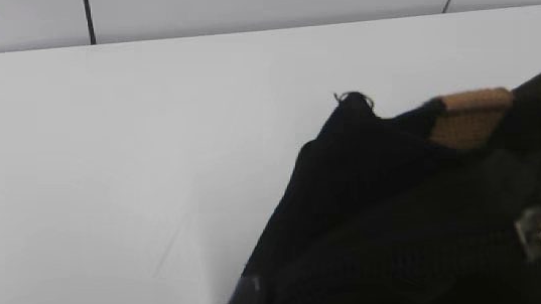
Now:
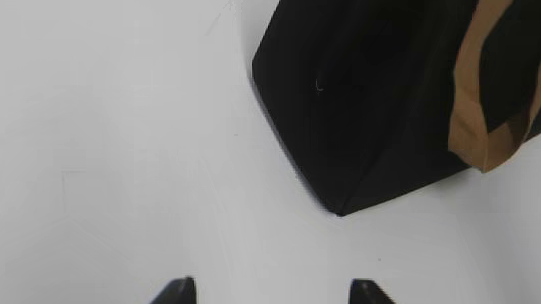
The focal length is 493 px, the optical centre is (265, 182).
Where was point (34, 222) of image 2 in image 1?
out of view
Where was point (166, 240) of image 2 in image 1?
out of view
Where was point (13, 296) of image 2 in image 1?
out of view
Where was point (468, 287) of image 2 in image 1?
out of view
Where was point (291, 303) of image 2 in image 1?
out of view
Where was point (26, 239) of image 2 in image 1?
out of view
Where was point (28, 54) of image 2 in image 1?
out of view
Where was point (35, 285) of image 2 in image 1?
out of view
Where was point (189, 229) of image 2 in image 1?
out of view
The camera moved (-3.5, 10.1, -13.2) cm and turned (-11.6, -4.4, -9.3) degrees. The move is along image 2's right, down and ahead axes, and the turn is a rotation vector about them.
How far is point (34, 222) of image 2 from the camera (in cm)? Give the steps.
Match in image 1: out of view, so can't triangulate
Estimated depth ~ 35.3 cm
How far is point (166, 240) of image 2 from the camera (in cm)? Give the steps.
Match in image 1: out of view, so can't triangulate
Estimated depth ~ 35.8 cm
